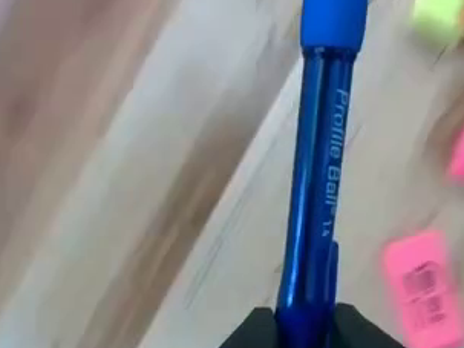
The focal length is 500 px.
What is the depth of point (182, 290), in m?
0.171
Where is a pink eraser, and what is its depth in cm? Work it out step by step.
Location: (417, 258)
Opposite edges: (395, 305), (456, 288)
Size in pixels = √((456 − 395)² + (305 − 288)²) = 63 px
Actual size ≈ 2.4 cm
Depth = focal length × actual size / size in pixels = 500 × 2.4 / 63 = 19.0 cm
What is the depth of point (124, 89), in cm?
16.2
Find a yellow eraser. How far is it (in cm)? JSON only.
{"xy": [441, 17], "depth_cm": 17.9}
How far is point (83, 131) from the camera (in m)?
0.161
